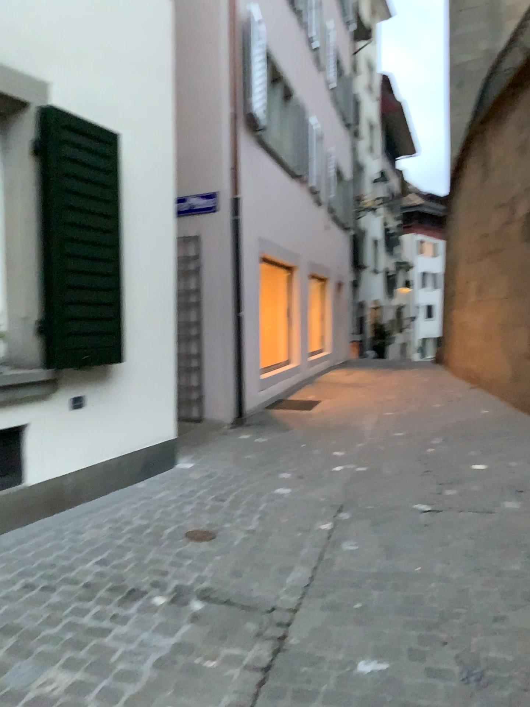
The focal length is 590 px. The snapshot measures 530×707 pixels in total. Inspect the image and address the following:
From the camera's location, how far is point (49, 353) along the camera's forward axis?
350cm

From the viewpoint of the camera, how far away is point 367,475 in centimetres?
459

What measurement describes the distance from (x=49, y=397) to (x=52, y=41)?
7.16 ft

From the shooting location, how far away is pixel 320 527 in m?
3.55

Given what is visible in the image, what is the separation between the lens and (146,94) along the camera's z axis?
4516 millimetres

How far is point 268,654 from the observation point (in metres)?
2.25

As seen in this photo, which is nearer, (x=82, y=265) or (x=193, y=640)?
(x=193, y=640)

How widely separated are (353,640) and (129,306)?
282cm

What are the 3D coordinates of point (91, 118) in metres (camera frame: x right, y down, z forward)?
(-1.15, -1.51, 3.92)

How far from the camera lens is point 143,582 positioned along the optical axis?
278 centimetres

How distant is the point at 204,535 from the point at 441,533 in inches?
53.7

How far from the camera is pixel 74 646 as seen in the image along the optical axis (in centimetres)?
225

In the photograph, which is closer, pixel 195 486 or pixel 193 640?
pixel 193 640

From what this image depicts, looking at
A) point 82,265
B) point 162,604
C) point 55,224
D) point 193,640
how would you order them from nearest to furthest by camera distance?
point 193,640
point 162,604
point 55,224
point 82,265

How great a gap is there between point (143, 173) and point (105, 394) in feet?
5.57

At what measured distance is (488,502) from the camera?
3.80 metres

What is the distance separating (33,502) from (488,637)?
2.57 meters

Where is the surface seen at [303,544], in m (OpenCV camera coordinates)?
(0.22, 1.12, 3.31)

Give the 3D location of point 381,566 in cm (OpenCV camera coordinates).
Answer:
(60, 112, 299)

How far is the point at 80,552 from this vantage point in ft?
10.1

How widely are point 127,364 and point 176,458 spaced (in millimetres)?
1056

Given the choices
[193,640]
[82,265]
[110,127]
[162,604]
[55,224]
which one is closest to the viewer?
[193,640]

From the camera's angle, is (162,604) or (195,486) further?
(195,486)
